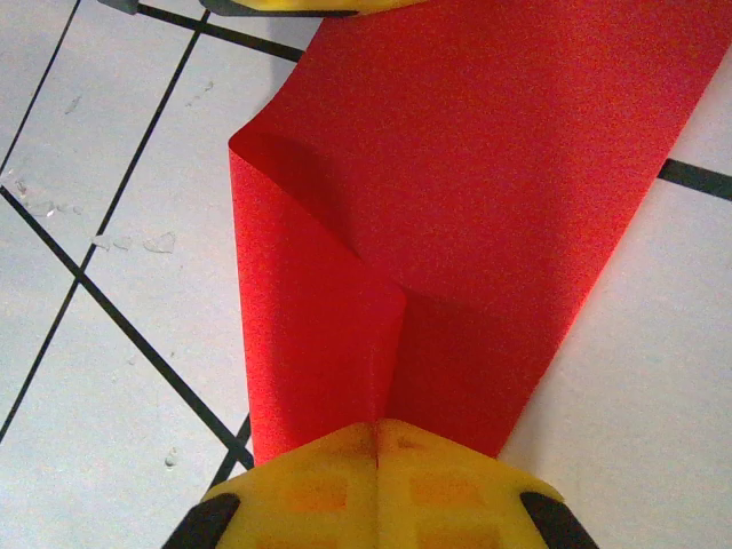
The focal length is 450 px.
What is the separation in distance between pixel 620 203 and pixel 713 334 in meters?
0.03

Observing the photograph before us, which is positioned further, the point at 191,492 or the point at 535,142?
the point at 191,492

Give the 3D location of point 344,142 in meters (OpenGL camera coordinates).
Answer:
(-0.005, 0.034, -0.112)

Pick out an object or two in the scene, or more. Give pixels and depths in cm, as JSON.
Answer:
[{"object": "paper", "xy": [480, 172], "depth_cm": 9.3}]

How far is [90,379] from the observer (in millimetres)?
152

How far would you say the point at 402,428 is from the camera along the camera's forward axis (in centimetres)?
8.5

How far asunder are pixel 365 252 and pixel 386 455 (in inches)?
1.82

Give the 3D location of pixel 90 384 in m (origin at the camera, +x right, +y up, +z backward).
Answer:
(-0.093, -0.036, -0.151)

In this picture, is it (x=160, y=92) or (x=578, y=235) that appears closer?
(x=578, y=235)

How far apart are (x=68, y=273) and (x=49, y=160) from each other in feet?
0.20

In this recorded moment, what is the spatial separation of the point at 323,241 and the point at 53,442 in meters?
0.13

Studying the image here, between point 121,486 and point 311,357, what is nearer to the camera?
point 311,357

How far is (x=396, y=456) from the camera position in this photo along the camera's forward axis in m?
0.07

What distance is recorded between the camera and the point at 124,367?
144 millimetres

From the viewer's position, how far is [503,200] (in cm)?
9.0

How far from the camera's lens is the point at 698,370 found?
2.87 inches

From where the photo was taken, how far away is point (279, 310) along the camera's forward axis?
0.370ft

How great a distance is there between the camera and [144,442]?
0.13 m
